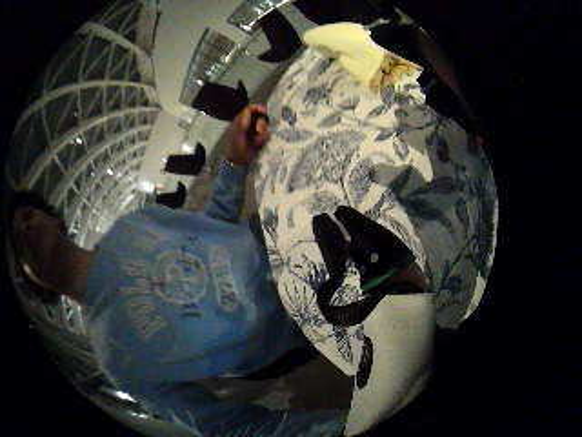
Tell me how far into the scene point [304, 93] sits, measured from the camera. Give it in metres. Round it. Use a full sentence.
Point [304, 93] lies at roughly 0.24 m from the camera.
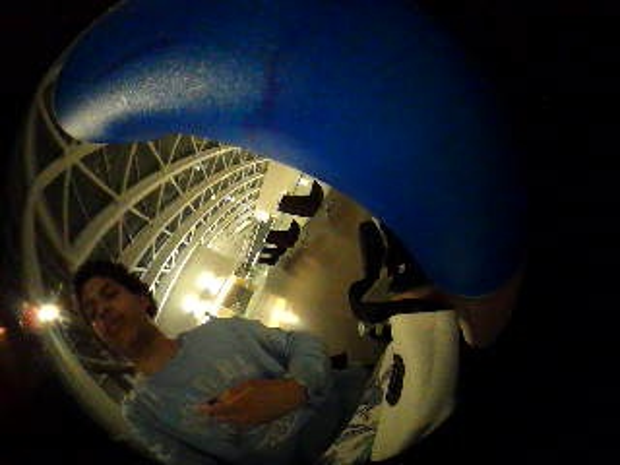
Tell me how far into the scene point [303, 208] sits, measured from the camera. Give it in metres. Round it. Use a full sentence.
Point [303, 208] lies at roughly 2.71 m from the camera.
